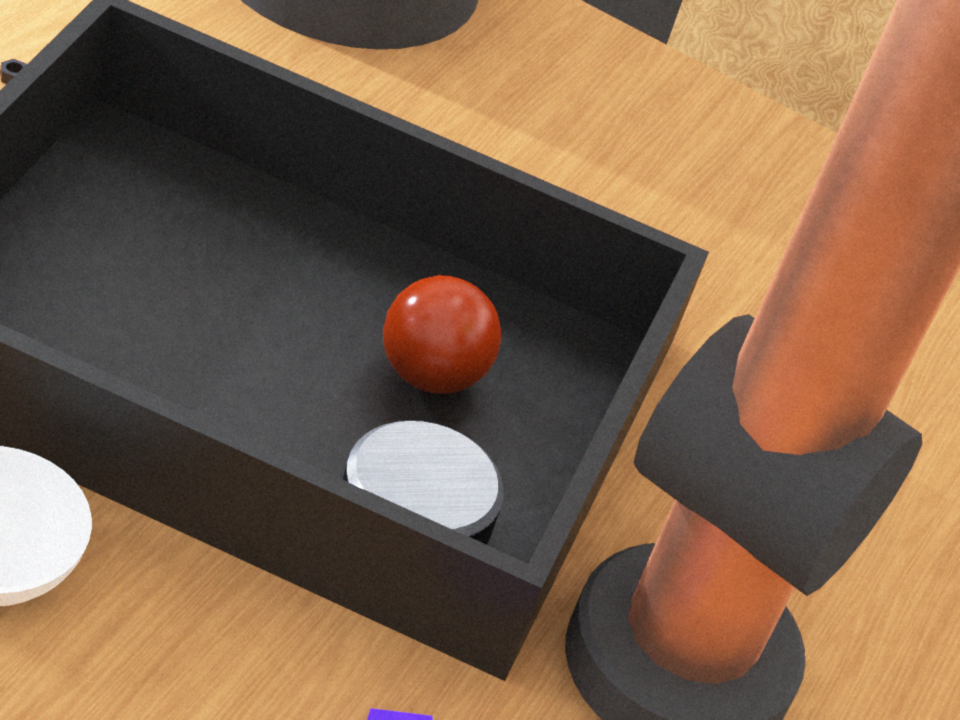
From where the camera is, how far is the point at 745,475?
1022mm

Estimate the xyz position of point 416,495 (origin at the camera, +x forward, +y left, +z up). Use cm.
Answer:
(116.8, 3.3, -7.1)

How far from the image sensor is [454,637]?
1.136 m

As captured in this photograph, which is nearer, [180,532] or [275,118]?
[180,532]

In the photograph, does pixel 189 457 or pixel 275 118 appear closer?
pixel 189 457

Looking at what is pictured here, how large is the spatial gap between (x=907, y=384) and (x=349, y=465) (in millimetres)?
396

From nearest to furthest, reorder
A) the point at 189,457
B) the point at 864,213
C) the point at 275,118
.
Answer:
the point at 864,213 < the point at 189,457 < the point at 275,118

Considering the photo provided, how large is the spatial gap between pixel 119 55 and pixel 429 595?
43.7 cm

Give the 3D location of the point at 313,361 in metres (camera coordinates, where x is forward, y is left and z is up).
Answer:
(1.273, 0.095, -0.001)

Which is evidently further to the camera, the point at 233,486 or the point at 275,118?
the point at 275,118

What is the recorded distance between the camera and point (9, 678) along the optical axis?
1072 mm

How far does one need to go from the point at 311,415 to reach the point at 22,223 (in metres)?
0.212

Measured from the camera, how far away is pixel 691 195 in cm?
147.3

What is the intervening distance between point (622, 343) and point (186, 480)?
1.058 ft

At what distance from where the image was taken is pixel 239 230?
1338 mm

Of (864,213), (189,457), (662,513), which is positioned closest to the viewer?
(864,213)

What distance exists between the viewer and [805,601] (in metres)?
1.233

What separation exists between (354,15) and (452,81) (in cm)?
7.9

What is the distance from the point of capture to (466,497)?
1176mm

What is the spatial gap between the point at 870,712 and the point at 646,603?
153 mm

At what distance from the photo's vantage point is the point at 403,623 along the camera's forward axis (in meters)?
1.144

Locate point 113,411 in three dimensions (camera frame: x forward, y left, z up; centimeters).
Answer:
(112.6, 18.5, -2.6)

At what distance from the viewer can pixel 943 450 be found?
1.350 m
